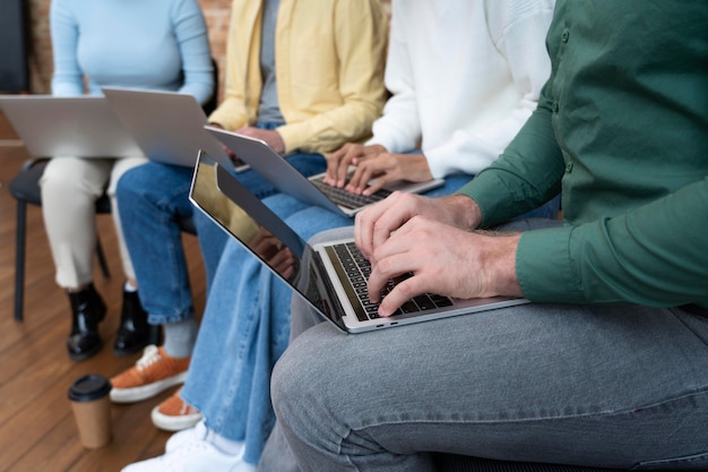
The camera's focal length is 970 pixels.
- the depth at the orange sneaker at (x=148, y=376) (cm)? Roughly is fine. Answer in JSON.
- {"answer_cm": 182}
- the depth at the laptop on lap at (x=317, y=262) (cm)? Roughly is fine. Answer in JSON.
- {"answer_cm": 129}
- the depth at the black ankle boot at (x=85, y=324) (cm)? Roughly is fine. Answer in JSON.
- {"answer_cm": 200}
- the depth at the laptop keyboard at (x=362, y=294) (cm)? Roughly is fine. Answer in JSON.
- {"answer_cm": 120}
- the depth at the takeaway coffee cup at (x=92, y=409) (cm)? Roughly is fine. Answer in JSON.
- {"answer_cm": 164}
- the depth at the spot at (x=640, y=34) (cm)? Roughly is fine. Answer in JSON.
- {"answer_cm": 110}
